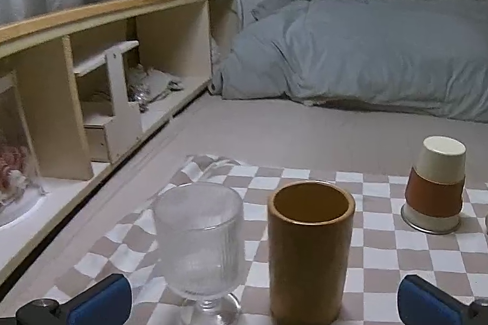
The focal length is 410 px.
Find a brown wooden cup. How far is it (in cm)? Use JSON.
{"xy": [309, 254], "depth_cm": 31.0}
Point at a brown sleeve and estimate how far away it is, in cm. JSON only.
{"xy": [435, 187], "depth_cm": 45.9}
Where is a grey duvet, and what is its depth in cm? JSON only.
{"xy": [455, 59], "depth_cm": 105.3}
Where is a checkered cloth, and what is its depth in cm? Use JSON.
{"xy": [374, 276], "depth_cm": 41.4}
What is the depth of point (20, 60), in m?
0.54
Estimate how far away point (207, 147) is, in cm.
83.9
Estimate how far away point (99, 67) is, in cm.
68.4
